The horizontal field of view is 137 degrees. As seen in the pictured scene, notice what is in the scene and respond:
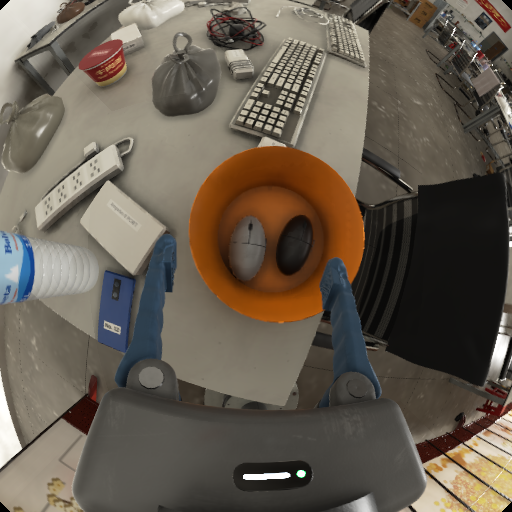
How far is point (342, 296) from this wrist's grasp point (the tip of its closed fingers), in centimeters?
7.9

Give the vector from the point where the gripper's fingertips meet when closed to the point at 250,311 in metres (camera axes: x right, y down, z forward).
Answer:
(-0.004, 0.071, 0.110)

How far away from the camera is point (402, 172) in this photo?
126.6cm

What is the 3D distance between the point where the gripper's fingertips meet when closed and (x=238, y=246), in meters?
0.161

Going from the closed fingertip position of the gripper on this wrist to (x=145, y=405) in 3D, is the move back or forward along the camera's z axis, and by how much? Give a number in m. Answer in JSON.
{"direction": "back", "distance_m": 0.135}

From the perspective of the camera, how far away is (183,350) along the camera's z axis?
0.348m

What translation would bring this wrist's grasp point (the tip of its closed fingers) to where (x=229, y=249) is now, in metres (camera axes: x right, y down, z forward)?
(-0.040, -0.016, 0.176)

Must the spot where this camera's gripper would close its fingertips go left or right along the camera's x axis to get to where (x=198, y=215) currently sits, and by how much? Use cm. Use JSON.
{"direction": "left", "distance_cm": 7.8}

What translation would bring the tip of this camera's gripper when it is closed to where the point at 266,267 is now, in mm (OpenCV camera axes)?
(22, 15, 194)

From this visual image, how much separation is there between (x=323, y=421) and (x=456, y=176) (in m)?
2.553

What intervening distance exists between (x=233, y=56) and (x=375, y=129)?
1.413 metres

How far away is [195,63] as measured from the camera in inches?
11.77

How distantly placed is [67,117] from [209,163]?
1.626 feet

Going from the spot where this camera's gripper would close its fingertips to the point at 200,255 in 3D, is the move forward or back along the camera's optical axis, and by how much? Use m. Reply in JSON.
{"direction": "forward", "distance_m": 0.114}

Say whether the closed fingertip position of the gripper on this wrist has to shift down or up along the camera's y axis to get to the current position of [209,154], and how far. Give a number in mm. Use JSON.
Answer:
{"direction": "up", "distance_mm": 202}

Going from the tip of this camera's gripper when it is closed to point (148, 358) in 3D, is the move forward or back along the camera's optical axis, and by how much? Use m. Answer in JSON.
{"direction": "back", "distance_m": 0.108}

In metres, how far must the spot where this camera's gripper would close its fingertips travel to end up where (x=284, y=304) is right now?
0.171

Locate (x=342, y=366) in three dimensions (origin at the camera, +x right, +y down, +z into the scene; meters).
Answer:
(0.042, 0.053, 0.088)

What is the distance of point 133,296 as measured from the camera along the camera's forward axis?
0.344 metres

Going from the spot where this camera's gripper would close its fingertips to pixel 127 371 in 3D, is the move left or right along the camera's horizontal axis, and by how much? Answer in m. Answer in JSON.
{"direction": "left", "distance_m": 0.044}
